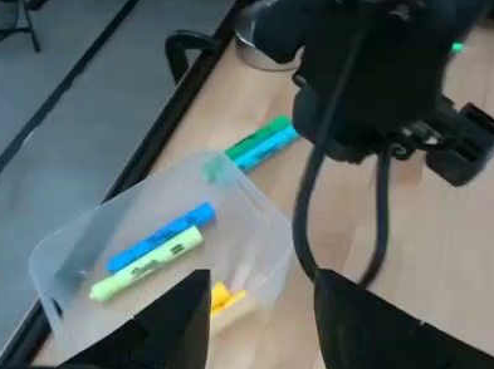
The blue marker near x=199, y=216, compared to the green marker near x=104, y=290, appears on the right side in the image.
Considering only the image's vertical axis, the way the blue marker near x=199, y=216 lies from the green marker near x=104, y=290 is up.
